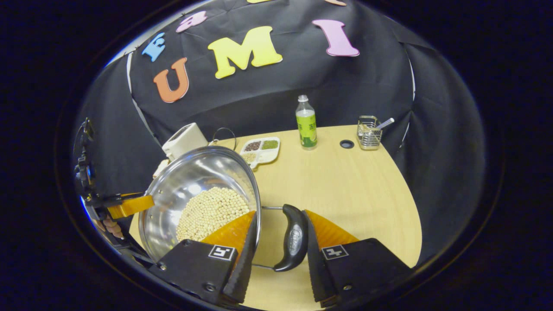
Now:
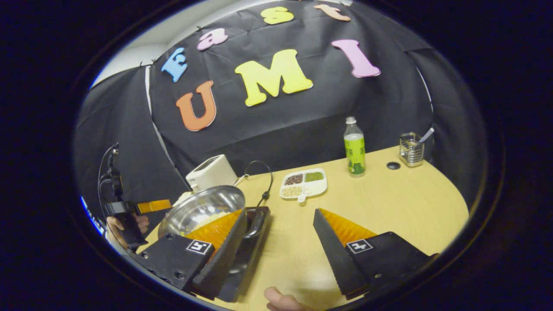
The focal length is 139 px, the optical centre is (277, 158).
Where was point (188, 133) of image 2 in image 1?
[164, 104]
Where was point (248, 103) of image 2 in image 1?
[217, 75]
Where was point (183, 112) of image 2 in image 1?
[160, 86]
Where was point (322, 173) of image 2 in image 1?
[278, 142]
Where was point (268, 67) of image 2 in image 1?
[240, 43]
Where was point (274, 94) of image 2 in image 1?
[243, 67]
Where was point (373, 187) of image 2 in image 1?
[317, 162]
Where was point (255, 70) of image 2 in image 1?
[226, 46]
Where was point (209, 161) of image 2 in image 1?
[182, 130]
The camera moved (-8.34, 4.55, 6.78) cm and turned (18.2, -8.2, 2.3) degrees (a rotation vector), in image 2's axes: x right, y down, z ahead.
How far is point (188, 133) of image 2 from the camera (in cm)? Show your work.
Same point in image 1: (164, 104)
Lens distortion: too large to triangulate
Depth ≈ 74.4 cm
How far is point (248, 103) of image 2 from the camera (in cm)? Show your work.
Same point in image 1: (217, 75)
Lens distortion: too large to triangulate
Depth ≈ 66.7 cm
